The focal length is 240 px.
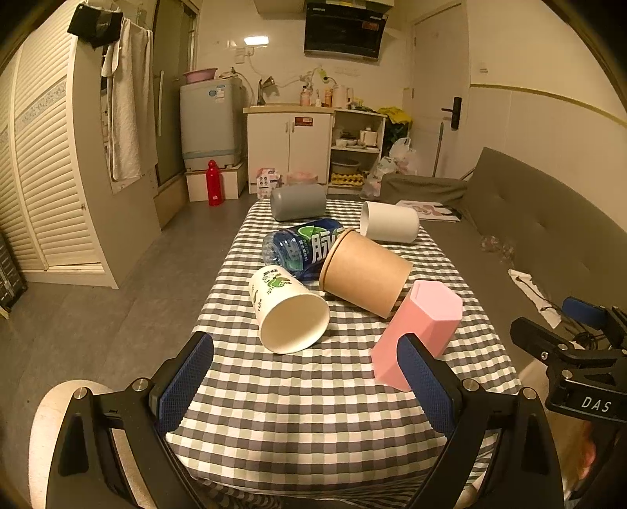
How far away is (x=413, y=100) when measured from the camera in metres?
1.71

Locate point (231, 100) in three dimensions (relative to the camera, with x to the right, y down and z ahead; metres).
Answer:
(-0.572, -1.311, 1.480)

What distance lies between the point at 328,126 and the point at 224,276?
1871 millimetres

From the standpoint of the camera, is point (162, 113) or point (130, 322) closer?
point (130, 322)

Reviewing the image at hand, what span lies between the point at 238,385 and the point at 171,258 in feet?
4.13

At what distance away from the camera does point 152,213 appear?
4.375 feet

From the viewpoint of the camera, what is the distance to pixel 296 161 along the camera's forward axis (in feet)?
6.28

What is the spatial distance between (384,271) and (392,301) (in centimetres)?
3.3

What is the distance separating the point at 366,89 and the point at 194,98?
1587 millimetres

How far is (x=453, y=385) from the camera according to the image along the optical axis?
65mm

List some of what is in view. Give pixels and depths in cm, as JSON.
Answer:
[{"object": "brown paper cup", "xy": [365, 272], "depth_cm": 24.8}, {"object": "grey cup", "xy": [299, 202], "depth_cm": 45.6}, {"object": "table", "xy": [314, 423], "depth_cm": 17.2}, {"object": "white paper cup", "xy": [288, 309], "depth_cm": 21.3}, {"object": "blue bottle", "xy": [302, 245], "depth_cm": 29.5}]

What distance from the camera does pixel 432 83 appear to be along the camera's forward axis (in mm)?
1359

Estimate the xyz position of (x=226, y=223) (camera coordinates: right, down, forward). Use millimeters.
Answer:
(-539, -308, 1594)

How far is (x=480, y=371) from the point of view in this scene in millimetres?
204

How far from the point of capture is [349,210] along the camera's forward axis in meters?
0.55

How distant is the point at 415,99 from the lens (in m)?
1.67

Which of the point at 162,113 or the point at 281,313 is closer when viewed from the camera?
the point at 281,313
